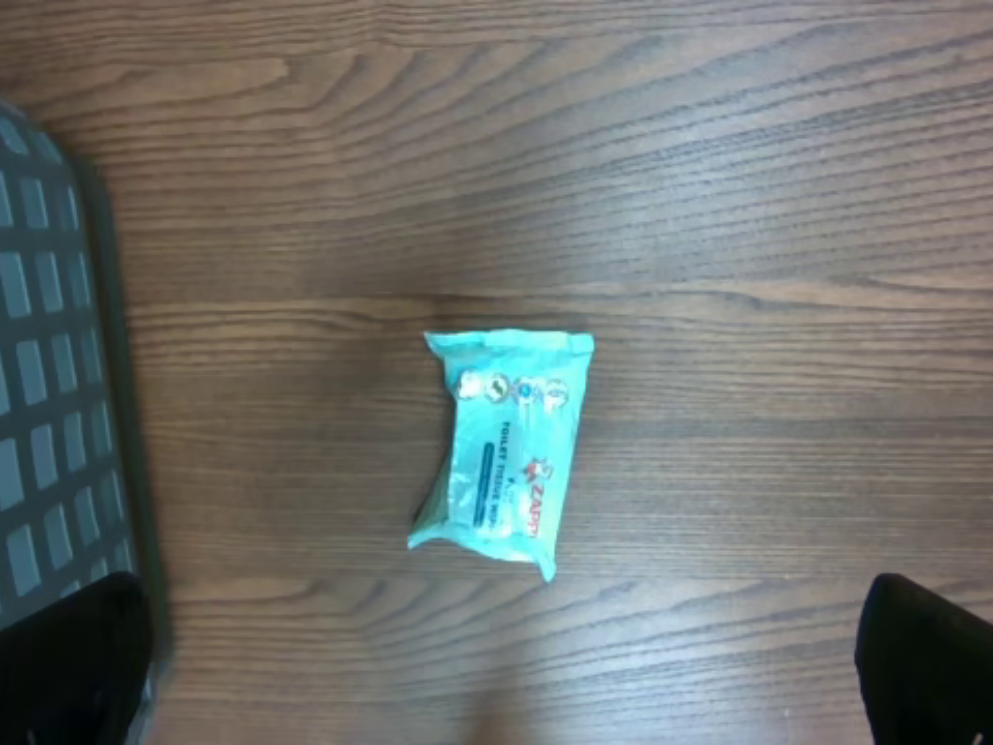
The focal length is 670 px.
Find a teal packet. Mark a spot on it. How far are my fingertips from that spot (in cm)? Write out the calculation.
Where the fingertips would meet: pixel (488, 611), depth ≈ 9.5 cm
Teal packet: pixel (516, 371), depth ≈ 34.2 cm
Ahead = object depth − fingertip depth = 34.2 − 9.5 = 24.7 cm
Right of the fingertips ≈ 1.2 cm
Down from the fingertips ≈ -3.5 cm
Distance = √(ahead² + right² + down²) = √(24.7² + 1.2² + (-3.5)²) = 25.0 cm
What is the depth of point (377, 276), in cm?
35.4
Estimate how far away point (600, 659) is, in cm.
38.3
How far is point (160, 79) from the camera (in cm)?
34.5
